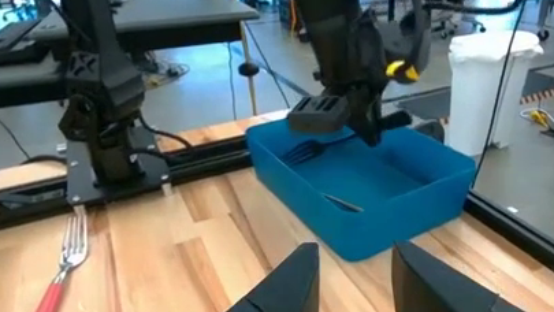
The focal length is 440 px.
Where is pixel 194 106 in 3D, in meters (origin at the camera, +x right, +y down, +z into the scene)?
(-0.562, -0.342, 3.183)

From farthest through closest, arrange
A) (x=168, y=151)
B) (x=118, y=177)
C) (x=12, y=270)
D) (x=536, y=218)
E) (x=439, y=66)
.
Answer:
(x=439, y=66), (x=536, y=218), (x=168, y=151), (x=118, y=177), (x=12, y=270)

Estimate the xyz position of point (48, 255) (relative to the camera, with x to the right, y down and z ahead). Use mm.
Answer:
(-250, 110, 506)

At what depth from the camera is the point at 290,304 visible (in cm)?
7.1

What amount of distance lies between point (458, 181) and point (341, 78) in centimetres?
17.6

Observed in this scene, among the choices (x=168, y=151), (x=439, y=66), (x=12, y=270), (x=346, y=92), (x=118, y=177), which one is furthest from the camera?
(x=439, y=66)

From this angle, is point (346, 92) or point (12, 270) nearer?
point (346, 92)

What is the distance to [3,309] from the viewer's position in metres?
0.43

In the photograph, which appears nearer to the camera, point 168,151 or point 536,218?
point 168,151

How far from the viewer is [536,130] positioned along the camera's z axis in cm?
260.6

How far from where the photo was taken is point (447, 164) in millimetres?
522

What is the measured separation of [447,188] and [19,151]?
2690 millimetres

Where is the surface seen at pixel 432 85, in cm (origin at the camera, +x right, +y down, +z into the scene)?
(122.2, -55.0, 341.2)

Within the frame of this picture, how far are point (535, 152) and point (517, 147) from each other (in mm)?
109

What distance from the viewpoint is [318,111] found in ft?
1.34

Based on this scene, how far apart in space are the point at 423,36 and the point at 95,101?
0.37m

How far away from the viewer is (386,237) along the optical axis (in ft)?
1.48

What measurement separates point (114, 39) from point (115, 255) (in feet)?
0.81

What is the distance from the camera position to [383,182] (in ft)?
1.93

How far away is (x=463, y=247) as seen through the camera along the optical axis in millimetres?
454

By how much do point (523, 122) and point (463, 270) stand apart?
2.71 meters

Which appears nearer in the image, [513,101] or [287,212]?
[287,212]

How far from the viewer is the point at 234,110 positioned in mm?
2940
